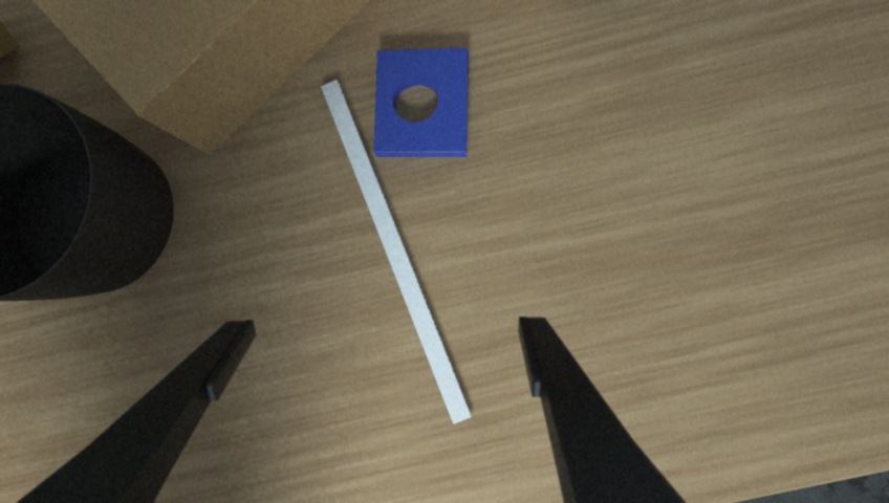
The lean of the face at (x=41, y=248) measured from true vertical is 90 degrees.
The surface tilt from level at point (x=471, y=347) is 0 degrees.
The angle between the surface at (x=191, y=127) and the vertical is 0 degrees.
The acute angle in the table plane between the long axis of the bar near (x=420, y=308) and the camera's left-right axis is 68 degrees.
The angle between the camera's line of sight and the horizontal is 82 degrees.
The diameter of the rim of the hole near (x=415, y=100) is 3.0 cm.
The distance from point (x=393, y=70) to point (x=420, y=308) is 15.5 cm.
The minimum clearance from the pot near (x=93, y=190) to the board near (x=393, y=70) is 13.9 cm.
